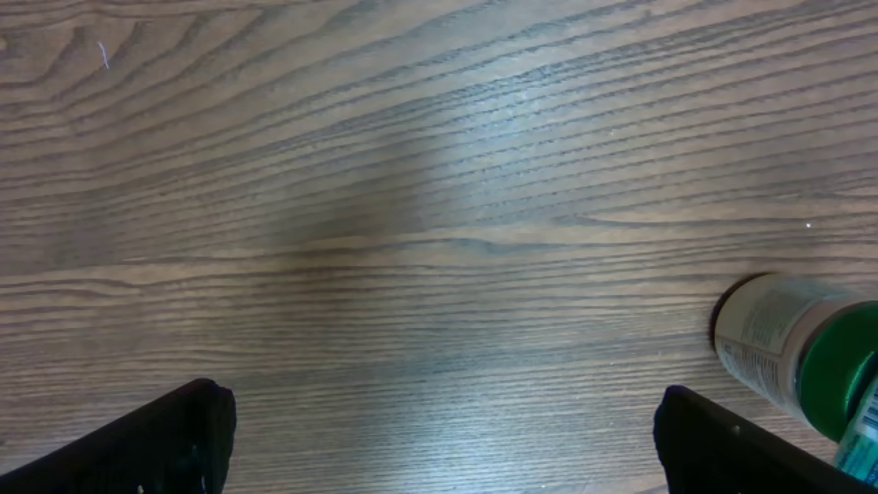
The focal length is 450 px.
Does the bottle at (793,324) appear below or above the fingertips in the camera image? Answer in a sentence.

In the camera image, the bottle at (793,324) is above the fingertips.

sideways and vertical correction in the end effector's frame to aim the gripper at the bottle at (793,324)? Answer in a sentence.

Move the gripper 16.1 centimetres right and 4.8 centimetres down.

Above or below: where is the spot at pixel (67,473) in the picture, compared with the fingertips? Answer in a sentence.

In the picture, the spot at pixel (67,473) is below the fingertips.

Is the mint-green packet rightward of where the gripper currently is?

yep

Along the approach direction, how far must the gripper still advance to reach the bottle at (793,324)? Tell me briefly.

The bottle at (793,324): 9.5 centimetres.

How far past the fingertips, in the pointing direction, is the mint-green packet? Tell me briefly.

Close to 4.4 centimetres.

